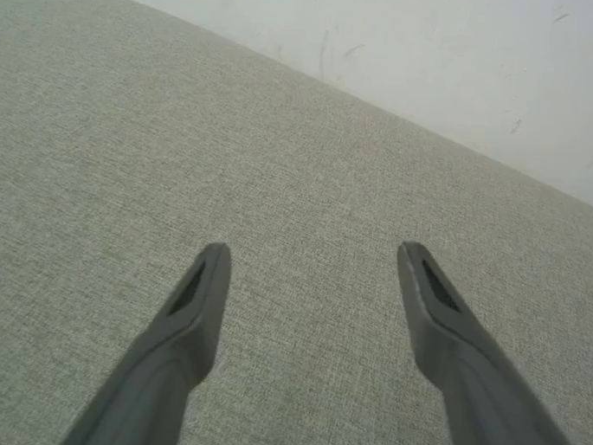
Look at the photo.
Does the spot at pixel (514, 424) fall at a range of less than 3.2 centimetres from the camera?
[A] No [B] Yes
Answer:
A
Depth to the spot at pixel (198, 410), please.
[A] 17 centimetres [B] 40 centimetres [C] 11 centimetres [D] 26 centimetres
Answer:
A
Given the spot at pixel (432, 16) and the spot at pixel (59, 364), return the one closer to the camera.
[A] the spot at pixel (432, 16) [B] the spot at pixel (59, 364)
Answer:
B
